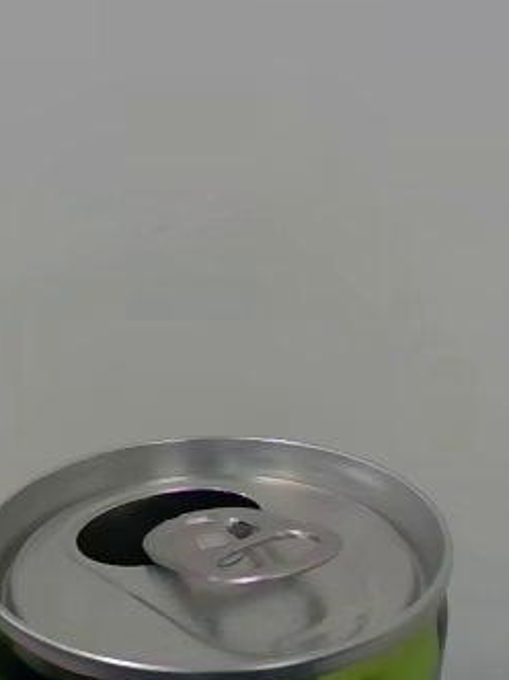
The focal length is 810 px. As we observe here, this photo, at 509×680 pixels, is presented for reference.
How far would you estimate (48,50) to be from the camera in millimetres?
257

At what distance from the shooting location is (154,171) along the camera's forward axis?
0.25 metres

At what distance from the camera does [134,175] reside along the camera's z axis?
0.25m

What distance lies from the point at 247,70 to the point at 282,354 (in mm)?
82

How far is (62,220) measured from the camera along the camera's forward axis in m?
0.26

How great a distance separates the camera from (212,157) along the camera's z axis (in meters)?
0.25

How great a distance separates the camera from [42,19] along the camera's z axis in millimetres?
256

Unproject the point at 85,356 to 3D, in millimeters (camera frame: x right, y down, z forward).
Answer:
(-56, 6, 268)

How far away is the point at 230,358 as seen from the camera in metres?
0.26

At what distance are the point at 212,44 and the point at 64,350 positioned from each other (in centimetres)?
10.4

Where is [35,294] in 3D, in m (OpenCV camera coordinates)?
(-0.072, -0.014, 0.269)

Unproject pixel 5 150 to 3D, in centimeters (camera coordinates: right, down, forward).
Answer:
(-8.0, -5.9, 26.4)

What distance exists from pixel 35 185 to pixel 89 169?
0.02 meters

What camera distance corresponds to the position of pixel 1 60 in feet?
0.86

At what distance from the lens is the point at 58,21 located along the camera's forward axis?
255mm
